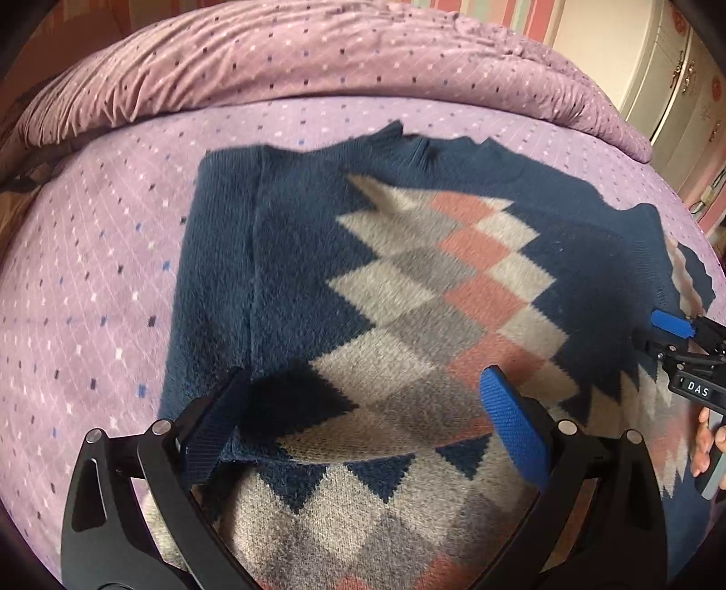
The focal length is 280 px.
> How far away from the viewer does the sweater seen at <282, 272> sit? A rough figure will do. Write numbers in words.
Fourteen centimetres.
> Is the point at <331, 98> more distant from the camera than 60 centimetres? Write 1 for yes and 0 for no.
0
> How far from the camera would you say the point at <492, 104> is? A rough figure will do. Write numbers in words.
Thirty-eight centimetres.
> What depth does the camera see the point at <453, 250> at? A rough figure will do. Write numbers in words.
Seventeen centimetres.
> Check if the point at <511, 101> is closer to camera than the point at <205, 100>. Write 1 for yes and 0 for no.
0
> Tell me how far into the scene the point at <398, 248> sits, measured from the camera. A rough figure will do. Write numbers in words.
Sixteen centimetres.
